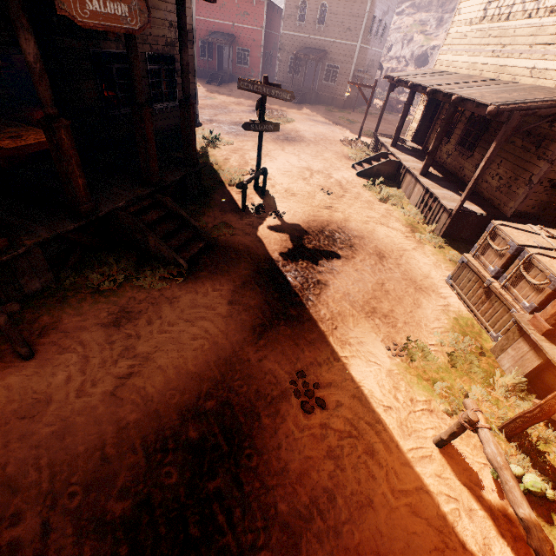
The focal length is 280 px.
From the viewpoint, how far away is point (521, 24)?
9.17 m

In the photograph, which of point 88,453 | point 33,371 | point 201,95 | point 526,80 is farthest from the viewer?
point 201,95

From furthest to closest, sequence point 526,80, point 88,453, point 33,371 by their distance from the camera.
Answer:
point 526,80
point 33,371
point 88,453

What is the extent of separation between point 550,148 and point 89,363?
39.4 feet

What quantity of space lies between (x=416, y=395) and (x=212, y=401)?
3.32 meters

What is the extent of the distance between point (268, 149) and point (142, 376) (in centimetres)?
1276

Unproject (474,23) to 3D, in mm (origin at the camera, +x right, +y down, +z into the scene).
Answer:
(8140, -10512, 11500)

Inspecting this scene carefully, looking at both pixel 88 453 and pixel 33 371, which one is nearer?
pixel 88 453

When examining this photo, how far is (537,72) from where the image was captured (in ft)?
27.5

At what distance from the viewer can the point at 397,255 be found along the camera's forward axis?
314 inches

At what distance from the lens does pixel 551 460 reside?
4.13 metres

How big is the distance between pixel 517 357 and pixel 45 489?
7.26 metres

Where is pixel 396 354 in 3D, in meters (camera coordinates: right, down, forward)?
(2.23, 1.45, 5.23)

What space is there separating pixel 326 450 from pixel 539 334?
162 inches

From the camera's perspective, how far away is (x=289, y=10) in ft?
84.1

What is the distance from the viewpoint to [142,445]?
355cm

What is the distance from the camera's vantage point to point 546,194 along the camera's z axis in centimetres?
822

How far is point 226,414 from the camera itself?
13.1 ft

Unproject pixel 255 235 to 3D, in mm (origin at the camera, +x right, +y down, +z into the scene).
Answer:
(-616, -1172, 7730)

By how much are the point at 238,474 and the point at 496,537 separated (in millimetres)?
3179

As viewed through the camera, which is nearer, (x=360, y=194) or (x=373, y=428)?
(x=373, y=428)

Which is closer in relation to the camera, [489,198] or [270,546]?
[270,546]

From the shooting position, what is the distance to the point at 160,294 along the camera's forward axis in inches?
219
